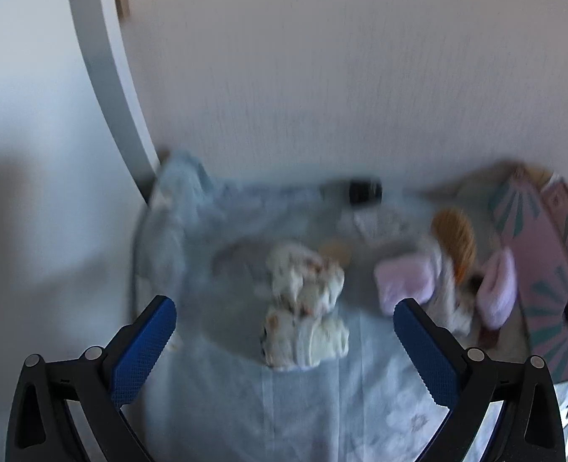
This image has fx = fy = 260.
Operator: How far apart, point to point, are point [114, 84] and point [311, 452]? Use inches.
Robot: 13 inches
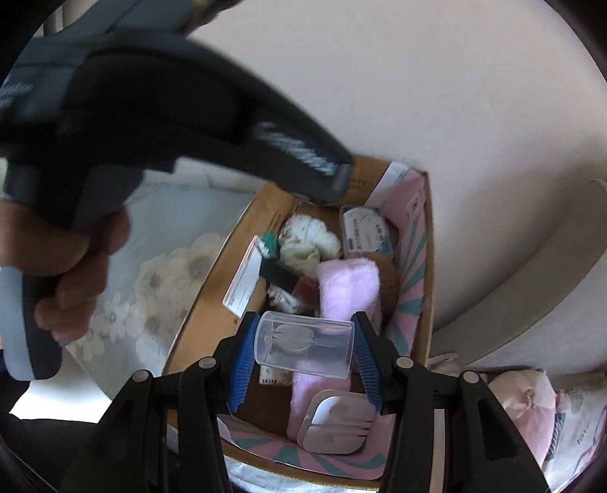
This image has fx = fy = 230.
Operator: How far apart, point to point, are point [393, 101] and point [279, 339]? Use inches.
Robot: 8 inches
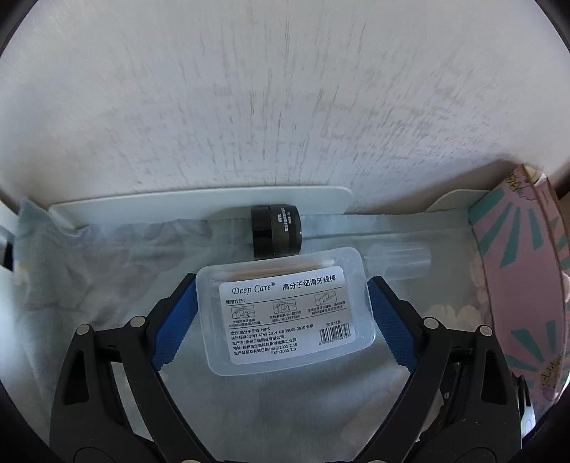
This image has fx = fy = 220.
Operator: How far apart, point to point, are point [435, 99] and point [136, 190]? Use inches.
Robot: 9 inches
